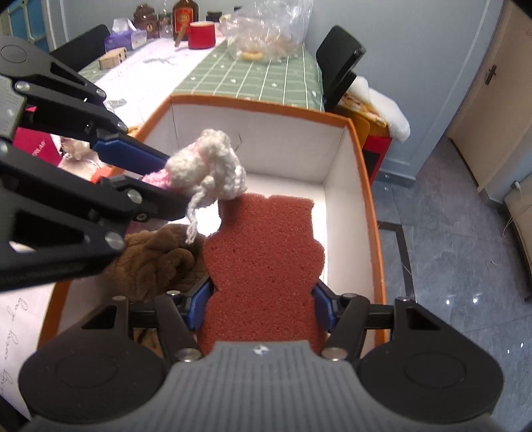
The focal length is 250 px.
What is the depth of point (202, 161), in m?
0.124
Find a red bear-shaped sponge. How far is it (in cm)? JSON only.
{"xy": [262, 252], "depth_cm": 13.4}
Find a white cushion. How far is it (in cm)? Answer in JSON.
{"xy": [382, 103], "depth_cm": 80.4}
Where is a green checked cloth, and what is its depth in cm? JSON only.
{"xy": [259, 76], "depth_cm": 53.4}
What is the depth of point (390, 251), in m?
1.164
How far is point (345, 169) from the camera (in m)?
0.251
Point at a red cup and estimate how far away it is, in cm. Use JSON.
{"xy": [201, 34], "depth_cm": 59.9}
